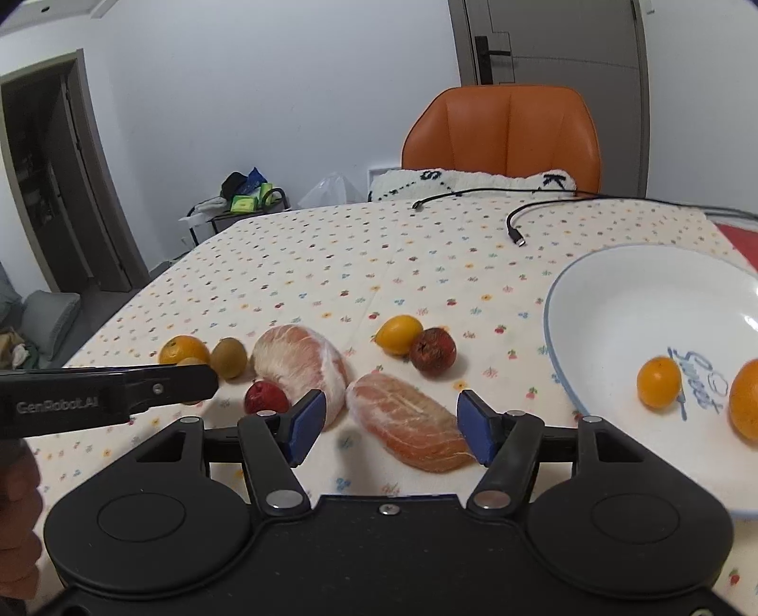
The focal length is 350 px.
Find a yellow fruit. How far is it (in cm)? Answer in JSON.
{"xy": [396, 336], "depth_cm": 20.6}
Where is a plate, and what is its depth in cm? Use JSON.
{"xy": [622, 306], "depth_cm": 19.5}
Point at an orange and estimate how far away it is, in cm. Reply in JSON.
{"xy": [659, 379], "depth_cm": 13.2}
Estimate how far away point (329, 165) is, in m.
1.71
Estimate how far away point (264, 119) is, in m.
1.62
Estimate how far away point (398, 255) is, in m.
0.33
